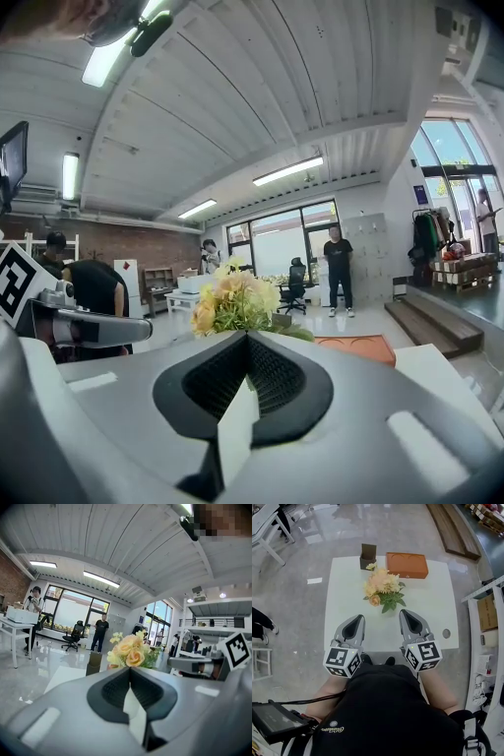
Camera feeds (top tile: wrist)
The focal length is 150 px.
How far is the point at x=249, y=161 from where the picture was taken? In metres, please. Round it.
Around 2.16 m

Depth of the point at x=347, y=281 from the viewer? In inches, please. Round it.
Around 91 in

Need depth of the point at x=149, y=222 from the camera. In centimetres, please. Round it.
Around 335 cm

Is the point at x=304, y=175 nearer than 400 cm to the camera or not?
Yep

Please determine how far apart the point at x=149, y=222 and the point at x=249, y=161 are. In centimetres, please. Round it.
Around 296 cm

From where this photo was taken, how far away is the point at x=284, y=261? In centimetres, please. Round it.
Around 408 cm

